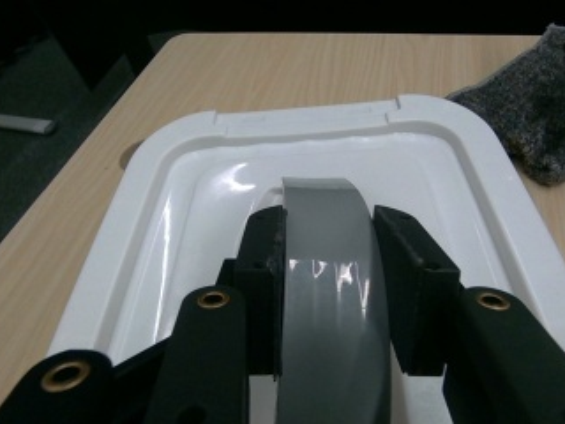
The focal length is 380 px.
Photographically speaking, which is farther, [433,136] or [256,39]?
[256,39]

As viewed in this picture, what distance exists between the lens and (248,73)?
474 millimetres

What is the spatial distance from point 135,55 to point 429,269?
5.607ft

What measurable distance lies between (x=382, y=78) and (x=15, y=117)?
1800 mm

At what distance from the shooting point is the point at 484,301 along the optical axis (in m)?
0.070

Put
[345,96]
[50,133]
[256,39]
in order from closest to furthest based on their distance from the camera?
[345,96]
[256,39]
[50,133]

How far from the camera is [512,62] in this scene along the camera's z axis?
0.374 metres

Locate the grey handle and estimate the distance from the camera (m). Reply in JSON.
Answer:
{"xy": [327, 325], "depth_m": 0.080}

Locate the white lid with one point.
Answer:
(186, 204)

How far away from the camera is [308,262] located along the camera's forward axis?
86mm

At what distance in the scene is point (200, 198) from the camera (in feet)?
0.571

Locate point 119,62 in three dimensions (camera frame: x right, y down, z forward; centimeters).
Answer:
(-80.2, -73.5, 189.3)

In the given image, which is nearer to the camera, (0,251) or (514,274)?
(514,274)

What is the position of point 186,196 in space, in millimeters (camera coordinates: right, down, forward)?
(-44, -7, 176)

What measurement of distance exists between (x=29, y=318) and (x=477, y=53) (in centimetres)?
51.5

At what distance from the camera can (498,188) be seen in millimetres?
144

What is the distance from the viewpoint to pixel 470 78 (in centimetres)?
40.3

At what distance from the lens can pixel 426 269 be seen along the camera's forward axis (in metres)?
0.071
